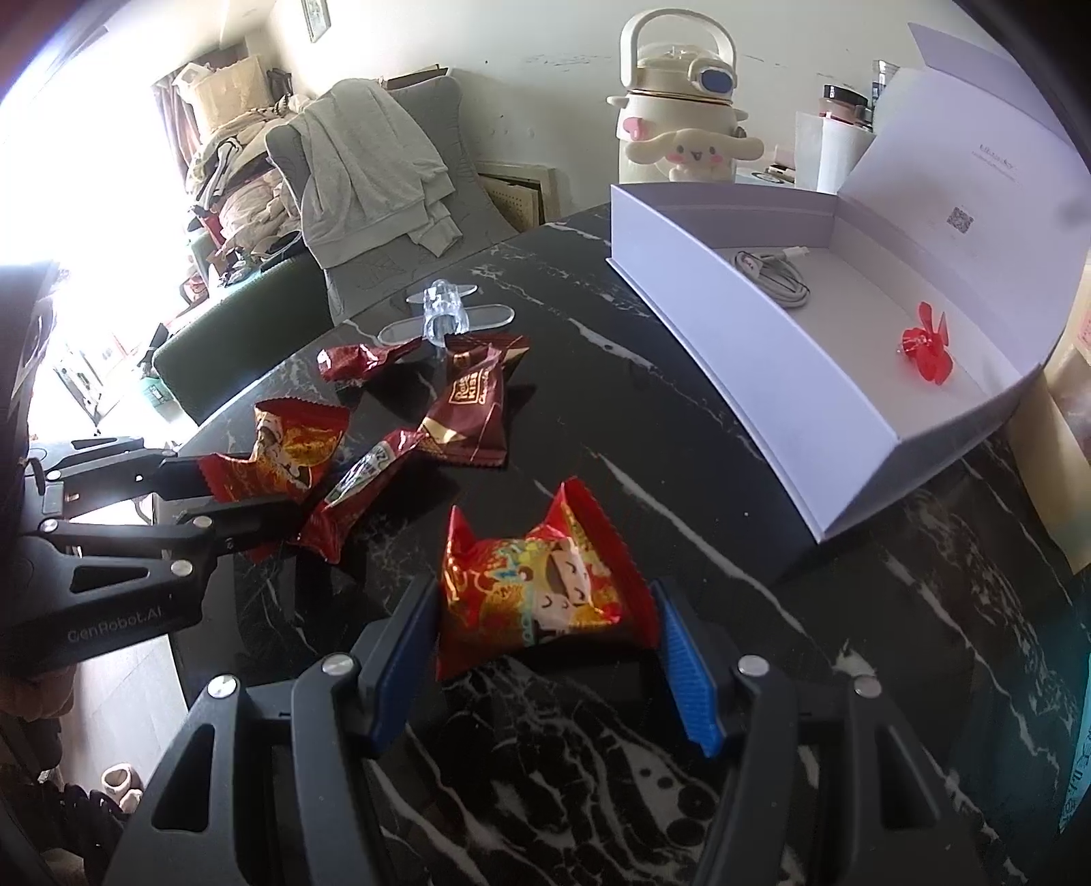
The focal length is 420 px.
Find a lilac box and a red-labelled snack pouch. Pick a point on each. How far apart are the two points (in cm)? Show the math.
Lilac box: at (843, 416), depth ~ 10.8 cm
Red-labelled snack pouch: at (566, 579), depth ~ 10.7 cm
Gap in the image plane ~ 10.0 cm
Depth gap = 10.8 - 10.7 = 0.1 cm
Distance = sqrt(gap in the image plane**2 + depth gap**2) = sqrt(10.0**2 + 0.1**2) = 10.0 cm
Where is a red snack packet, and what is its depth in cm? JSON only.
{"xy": [464, 422], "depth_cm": 17.3}
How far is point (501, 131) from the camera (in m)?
0.752
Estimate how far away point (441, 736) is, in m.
0.109
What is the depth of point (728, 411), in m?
0.174
